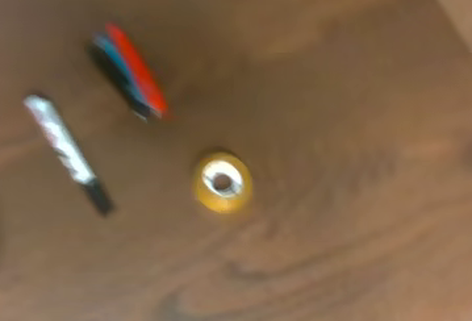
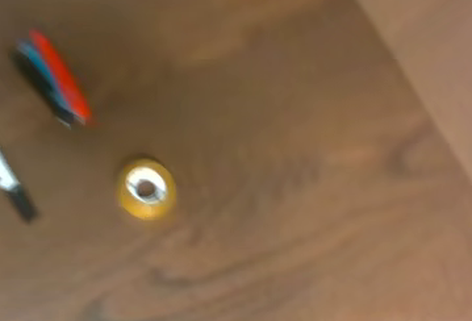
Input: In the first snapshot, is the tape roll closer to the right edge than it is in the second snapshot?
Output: yes
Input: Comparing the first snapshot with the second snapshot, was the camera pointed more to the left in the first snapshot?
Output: yes
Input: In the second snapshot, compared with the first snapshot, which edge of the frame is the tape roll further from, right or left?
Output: right
